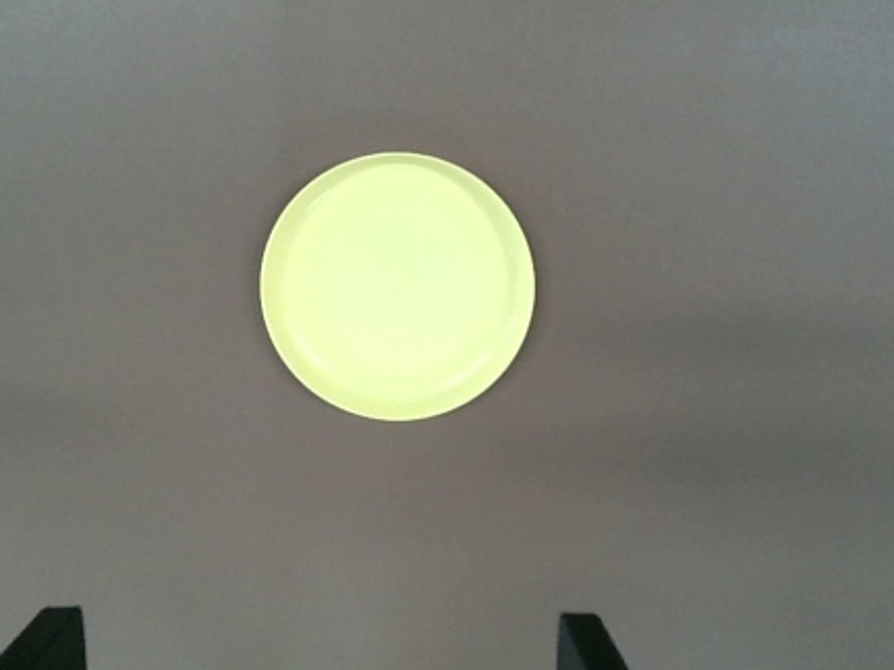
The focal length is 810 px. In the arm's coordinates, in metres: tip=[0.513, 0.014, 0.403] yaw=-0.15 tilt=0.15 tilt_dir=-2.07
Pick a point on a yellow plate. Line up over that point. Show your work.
Yellow plate: pixel (399, 270)
Where the gripper would land: (390, 278)
Error right in the picture ~ 0.005 m
Error up in the picture ~ 0.005 m
Picture right, in the arm's axes = (cos(yaw), sin(yaw)) = (cos(-0.15), sin(-0.15)) = (0.989, -0.149)
Picture up, in the arm's axes = (-sin(yaw), cos(yaw)) = (0.149, 0.989)
Move = error right * picture right + error up * picture up = 0.005 * (0.989, -0.149) + 0.005 * (0.149, 0.989) = (0.006, 0.004) m
Target = tip + move = (0.513, 0.014) + (0.006, 0.004) = (0.519, 0.018) m
Distance to move = sqrt(0.006**2 + 0.004**2) = 0.007 m
Lined up before the move (within 0.02 m)? 0.007 < 0.02, so yes
